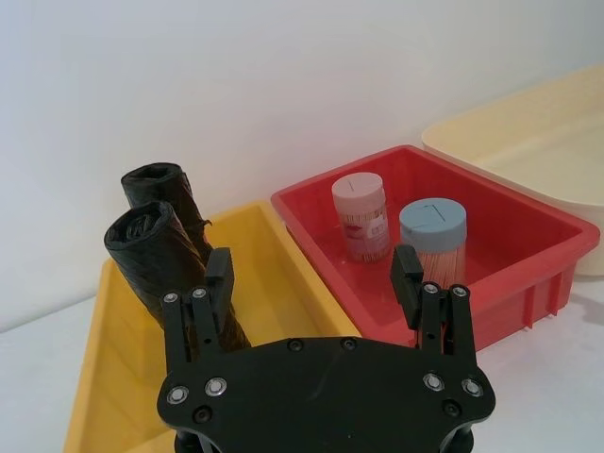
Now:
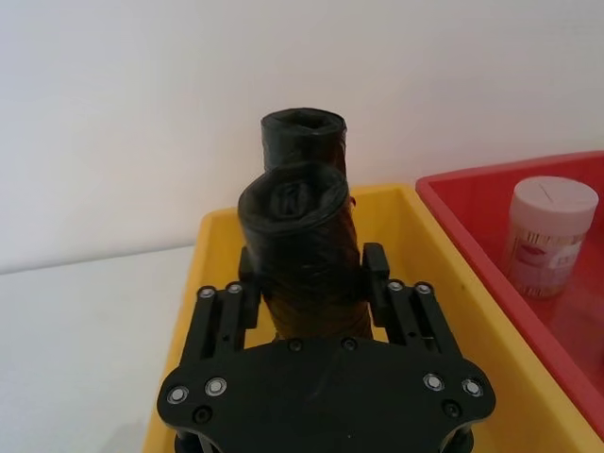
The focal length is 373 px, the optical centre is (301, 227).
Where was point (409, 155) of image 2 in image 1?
[265, 177]
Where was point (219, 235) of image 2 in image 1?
[119, 277]
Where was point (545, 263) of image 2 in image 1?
[365, 235]
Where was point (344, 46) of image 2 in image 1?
[187, 107]
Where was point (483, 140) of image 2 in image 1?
[318, 154]
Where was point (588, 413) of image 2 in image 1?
[356, 318]
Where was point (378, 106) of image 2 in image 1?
[229, 145]
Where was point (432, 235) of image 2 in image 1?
[278, 234]
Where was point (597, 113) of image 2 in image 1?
[394, 118]
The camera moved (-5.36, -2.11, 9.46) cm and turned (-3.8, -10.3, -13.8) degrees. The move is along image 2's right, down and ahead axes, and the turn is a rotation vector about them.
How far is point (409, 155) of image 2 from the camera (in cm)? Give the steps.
Same point in image 1: (265, 177)
Lens distortion: small
Without the rotation = (265, 177) rotated by (3.8, 10.3, 13.8) degrees = (348, 152)
Disparity in x = 348 - 409 = -61 px
Pixels from centre = 348 - 301 = 47 px
Depth = (focal length * move right - pixels from centre * move ahead) / disparity = (373 * (-5.36) - 47 * 9.46) / (-61) = (-1999.28 - 444.62) / (-61) = -2443.9 / (-61) = 40.1 cm
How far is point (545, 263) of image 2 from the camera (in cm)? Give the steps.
Same point in image 1: (365, 235)
Lens distortion: small
Without the rotation = (365, 235) rotated by (3.8, 10.3, 13.8) degrees = (435, 234)
Disparity in x = 435 - 545 = -110 px
Pixels from centre = 435 - 301 = 134 px
Depth = (focal length * move right - pixels from centre * move ahead) / disparity = (373 * (-5.36) - 134 * 9.46) / (-110) = (-1999.28 - 1267.64) / (-110) = -3266.92 / (-110) = 29.7 cm
